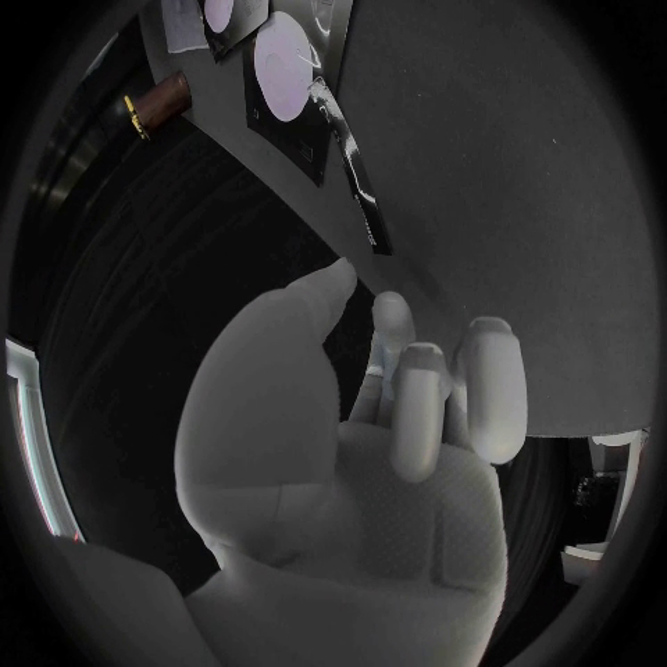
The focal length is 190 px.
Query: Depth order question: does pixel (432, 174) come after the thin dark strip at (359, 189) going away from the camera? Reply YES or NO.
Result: NO
